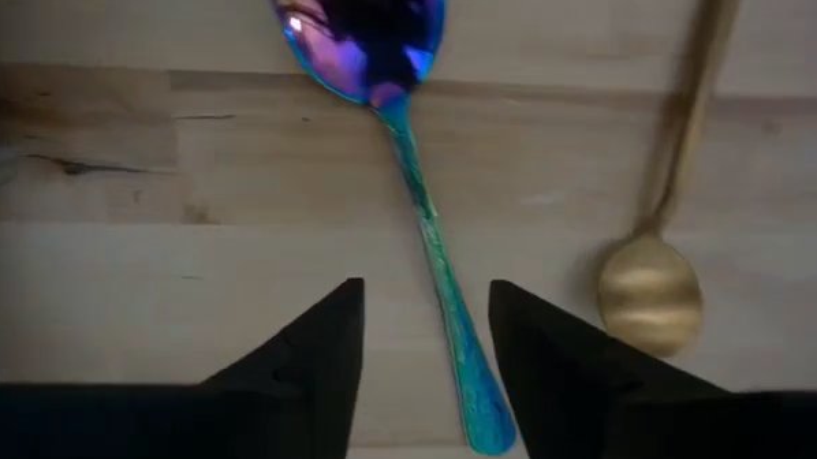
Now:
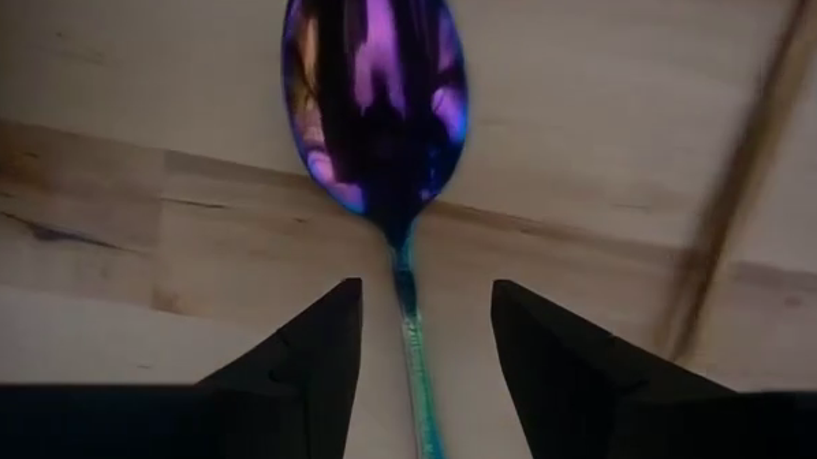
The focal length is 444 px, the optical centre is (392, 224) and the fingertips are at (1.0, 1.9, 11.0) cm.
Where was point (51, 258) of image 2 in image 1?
[84, 191]
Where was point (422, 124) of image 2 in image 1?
[401, 3]
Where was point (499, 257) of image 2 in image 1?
[491, 126]
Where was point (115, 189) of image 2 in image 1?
[128, 115]
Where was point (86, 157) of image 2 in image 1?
[95, 88]
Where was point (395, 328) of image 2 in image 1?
[408, 212]
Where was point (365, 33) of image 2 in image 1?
out of view
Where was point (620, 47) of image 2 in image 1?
out of view
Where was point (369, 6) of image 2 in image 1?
out of view
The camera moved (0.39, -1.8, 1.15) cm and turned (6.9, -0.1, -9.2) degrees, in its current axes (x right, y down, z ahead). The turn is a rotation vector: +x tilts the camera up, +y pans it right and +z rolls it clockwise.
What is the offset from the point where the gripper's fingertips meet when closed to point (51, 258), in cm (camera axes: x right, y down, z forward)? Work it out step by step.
Match in image 1: (84, 191)
Lens distortion: small
Without the rotation = (84, 191) rotated by (-6.9, 0.1, 9.2) degrees = (93, 196)
Shift in y = 196 - 258 = -62 px
Pixels from centre = 196 - 224 = -28 px
Depth = (focal length × move down - pixels from centre × move ahead) / shift = (444 × (-1.8) - (-28) × 1.15) / (-62) = (-799.2 - (-32.2)) / (-62) = -767 / (-62) = 12.4 cm
Right of the camera ≈ -9.7 cm
Down from the camera ≈ 1.0 cm
Offset = (right, down, depth) - fingertips = (-9.7, 1.0, 12.4) - (1.0, 1.9, 11.0) = (-10.7, -0.9, 1.4) cm
Between the fingers? no
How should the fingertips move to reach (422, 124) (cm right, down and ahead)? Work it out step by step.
Match in image 1: (401, 3)
Lens distortion: small
Without the rotation = (401, 3) rotated by (-6.9, 0.1, 9.2) degrees = (431, 70)
Shift in y = 70 - 124 = -54 px
Pixels from centre = 70 - 224 = -154 px
Depth = (focal length × move down - pixels from centre × move ahead) / shift = (444 × (-1.8) - (-154) × 1.15) / (-54) = (-799.2 - (-177.1)) / (-54) = -622.1 / (-54) = 11.5 cm
Right of the camera = (x - centre x) × depth / focal length = (422 - 392) × 11.5 / 444 = 0.8 cm
Down from the camera = (y - centre y) × depth / focal length = (124 - 224) × 11.5 / 444 = -2.6 cm
Offset = (right, down, depth) - fingertips = (0.8, -2.6, 11.5) - (1.0, 1.9, 11.0) = (-0.2, -4.5, 0.5) cm
Between the fingers? no
